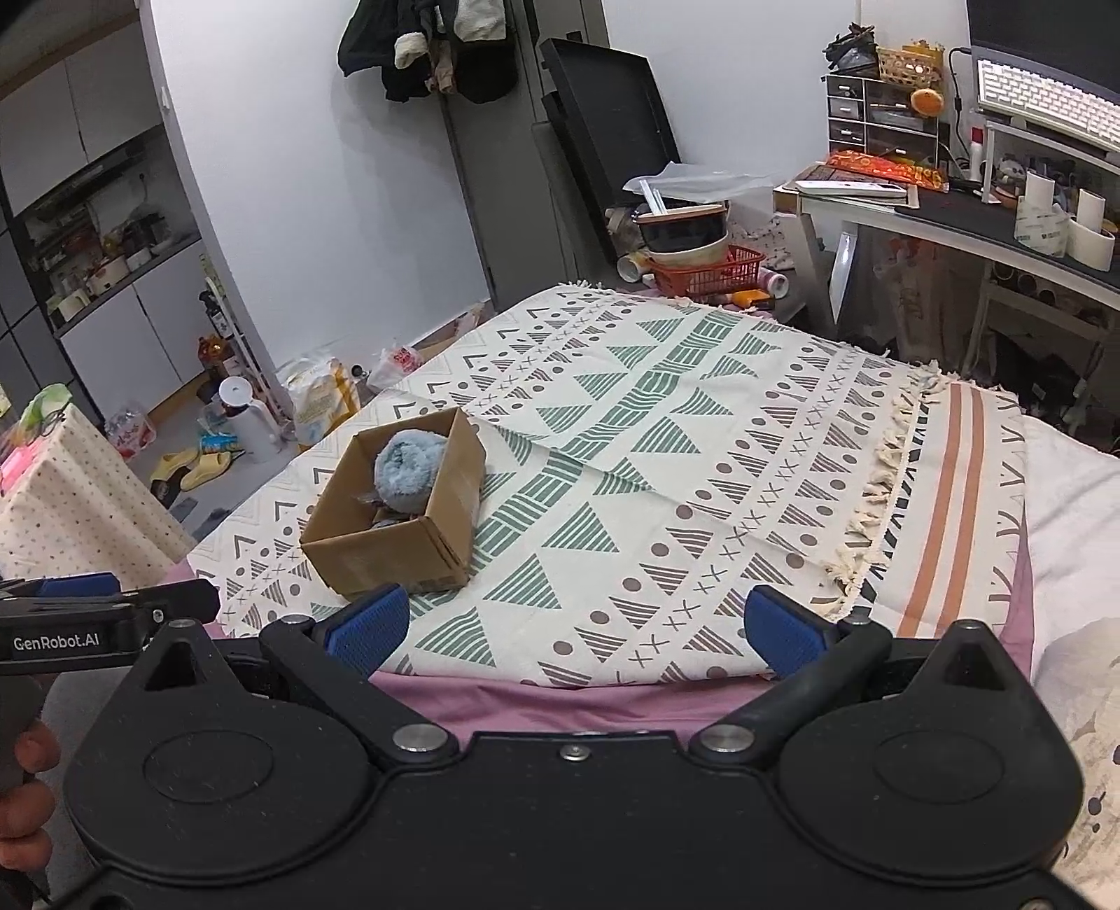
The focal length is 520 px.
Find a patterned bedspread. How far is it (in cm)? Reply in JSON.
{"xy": [678, 456], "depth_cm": 58.5}
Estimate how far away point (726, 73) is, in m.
0.92
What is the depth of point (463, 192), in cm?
177.2
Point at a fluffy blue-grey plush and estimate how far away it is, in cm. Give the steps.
Pixel: (406, 465)
Endpoints: (393, 509), (418, 430)
Size in the image = √((418 − 393)² + (509 − 430)²) = 83 px
Real size ≈ 8.9 cm
Distance = focal length × real size ÷ size in the image = 520 × 8.9 ÷ 83 = 55.8 cm
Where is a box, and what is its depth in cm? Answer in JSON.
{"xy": [421, 554], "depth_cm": 46.8}
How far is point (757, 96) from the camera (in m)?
0.91
